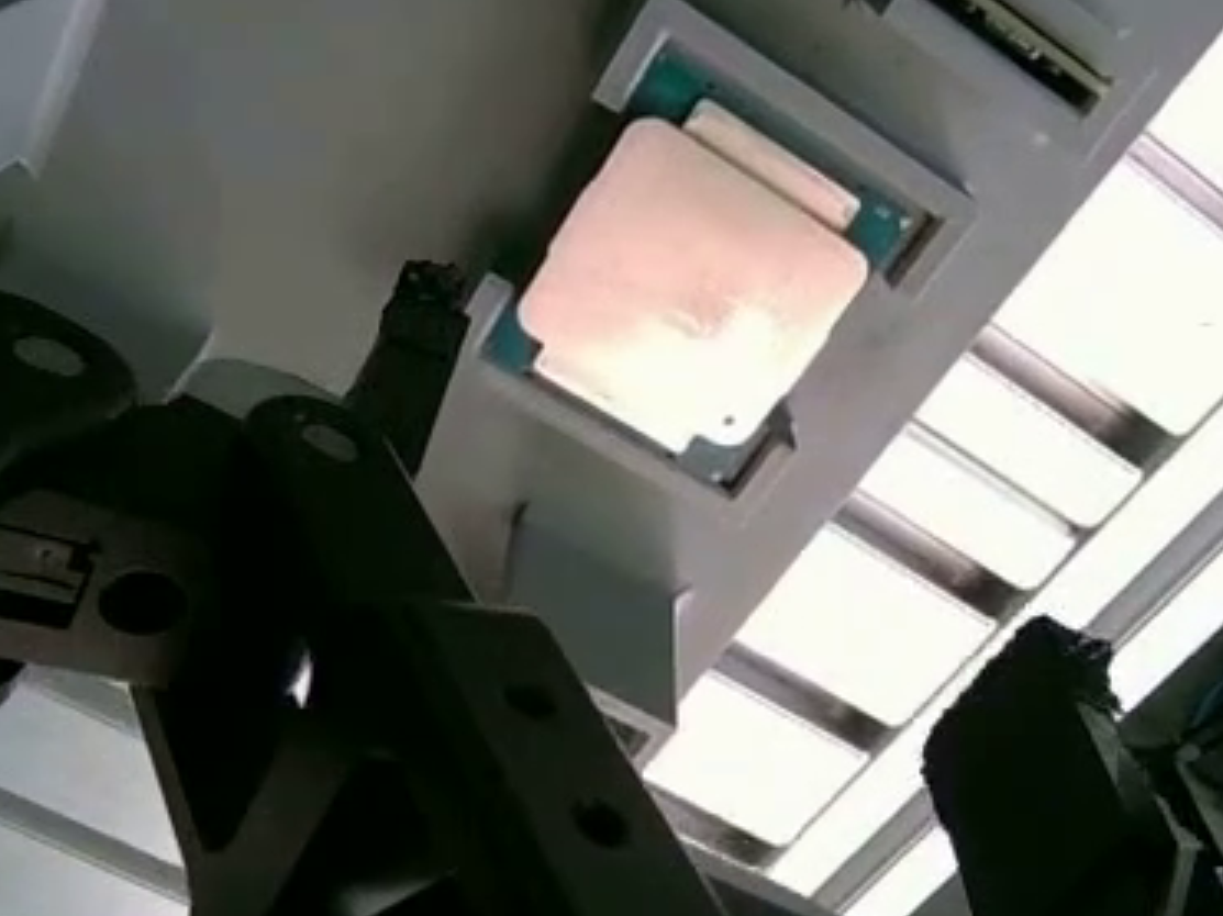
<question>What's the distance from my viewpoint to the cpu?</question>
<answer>About 19.8 cm.</answer>
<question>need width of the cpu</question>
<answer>I'd estimate 4.4 cm.</answer>
